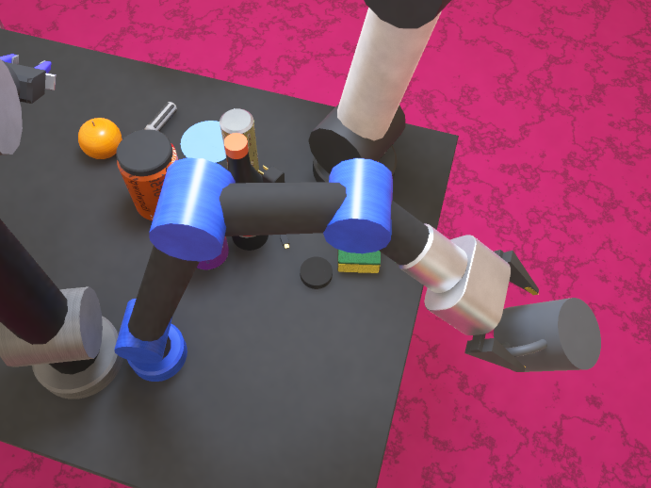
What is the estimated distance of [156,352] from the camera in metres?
0.74

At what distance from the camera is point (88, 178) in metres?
1.00

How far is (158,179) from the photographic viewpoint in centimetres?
86.5

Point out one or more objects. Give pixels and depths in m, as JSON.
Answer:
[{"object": "coaster", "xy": [203, 142], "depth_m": 1.042}, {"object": "jar", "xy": [145, 167], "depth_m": 0.846}, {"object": "screwdriver", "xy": [162, 117], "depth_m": 1.046}, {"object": "plug", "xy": [272, 175], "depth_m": 0.968}]

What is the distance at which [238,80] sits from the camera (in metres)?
2.18

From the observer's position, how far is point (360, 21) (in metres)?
2.36

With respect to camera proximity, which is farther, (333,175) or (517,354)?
(517,354)

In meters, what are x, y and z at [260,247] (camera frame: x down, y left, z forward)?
(0.005, 0.105, 0.940)

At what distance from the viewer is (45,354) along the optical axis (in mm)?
703

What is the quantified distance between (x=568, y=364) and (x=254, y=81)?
5.903 feet

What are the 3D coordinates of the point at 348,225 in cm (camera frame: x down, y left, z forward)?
(-1.6, -2.0, 51.8)

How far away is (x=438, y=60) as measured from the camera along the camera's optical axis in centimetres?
225.7

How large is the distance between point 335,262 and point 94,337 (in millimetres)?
374

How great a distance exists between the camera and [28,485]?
1.45m

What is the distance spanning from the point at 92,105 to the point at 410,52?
2.148 feet

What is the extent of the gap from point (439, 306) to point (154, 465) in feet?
1.47

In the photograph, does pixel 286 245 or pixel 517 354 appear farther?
pixel 286 245

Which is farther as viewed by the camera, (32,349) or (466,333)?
(32,349)
